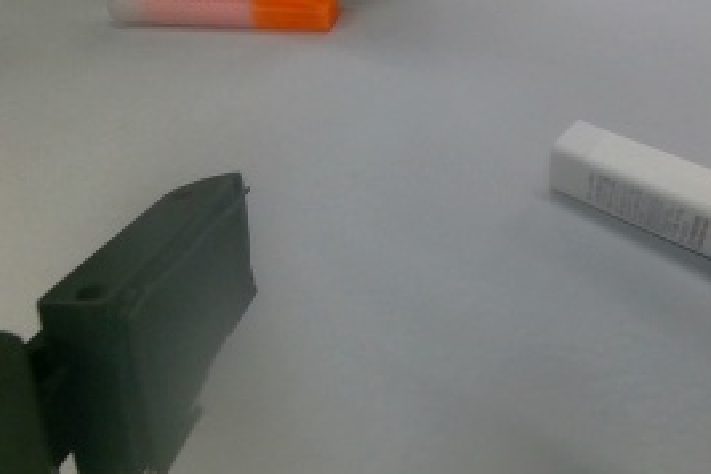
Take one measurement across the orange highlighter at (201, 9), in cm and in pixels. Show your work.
Physical size ≈ 12.0 cm
Edges: (113, 9), (339, 9)
Size in the image = 339 - 113 = 226 px
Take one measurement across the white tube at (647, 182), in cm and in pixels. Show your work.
Physical size ≈ 2.4 cm
Edges: (632, 225), (659, 152)
Size in the image = √((659 - 632)² + (225 - 152)²) = 78 px
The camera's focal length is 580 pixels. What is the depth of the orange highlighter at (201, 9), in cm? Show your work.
Distance = focal length × physical size / size in the image = 580 × 12.0 / 226 = 30.8 cm
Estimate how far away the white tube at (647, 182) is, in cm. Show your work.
Distance = focal length × physical size / size in the image = 580 × 2.4 / 78 = 17.8 cm
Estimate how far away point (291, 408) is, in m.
0.146
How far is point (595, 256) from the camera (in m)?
0.179
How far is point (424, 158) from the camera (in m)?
0.216
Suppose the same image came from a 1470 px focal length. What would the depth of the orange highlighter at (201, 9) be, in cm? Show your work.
Distance = focal length × physical size / size in the image = 1470 × 12.0 / 226 = 78.1 cm
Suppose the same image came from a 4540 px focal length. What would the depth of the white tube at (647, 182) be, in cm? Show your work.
Distance = focal length × physical size / size in the image = 4540 × 2.4 / 78 = 139.7 cm
